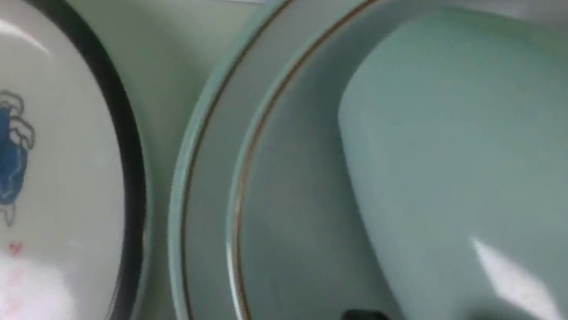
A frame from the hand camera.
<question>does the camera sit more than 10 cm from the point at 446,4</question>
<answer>yes</answer>
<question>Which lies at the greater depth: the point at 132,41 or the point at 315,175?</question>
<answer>The point at 132,41 is further away.</answer>
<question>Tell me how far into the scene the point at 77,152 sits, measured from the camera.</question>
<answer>About 23.6 cm.</answer>
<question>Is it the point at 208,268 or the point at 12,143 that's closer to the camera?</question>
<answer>Looks like the point at 208,268.</answer>
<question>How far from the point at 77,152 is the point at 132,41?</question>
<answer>Approximately 4.4 cm.</answer>
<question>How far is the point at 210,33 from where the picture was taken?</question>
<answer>23.9 cm or so.</answer>
